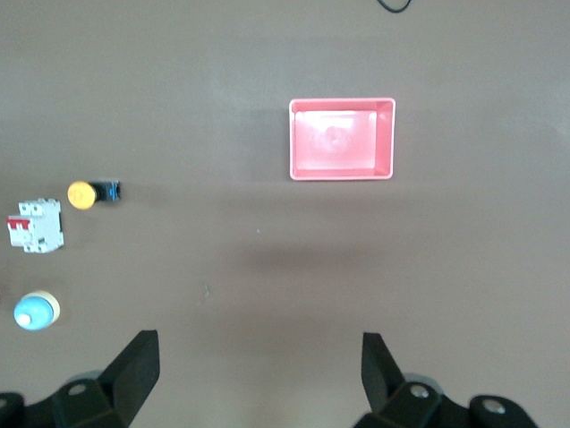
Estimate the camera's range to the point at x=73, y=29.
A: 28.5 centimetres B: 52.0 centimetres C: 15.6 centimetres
B: 52.0 centimetres
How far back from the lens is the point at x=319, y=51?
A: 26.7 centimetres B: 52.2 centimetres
B: 52.2 centimetres
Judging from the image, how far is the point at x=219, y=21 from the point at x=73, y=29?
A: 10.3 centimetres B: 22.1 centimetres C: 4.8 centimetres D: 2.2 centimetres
B: 22.1 centimetres
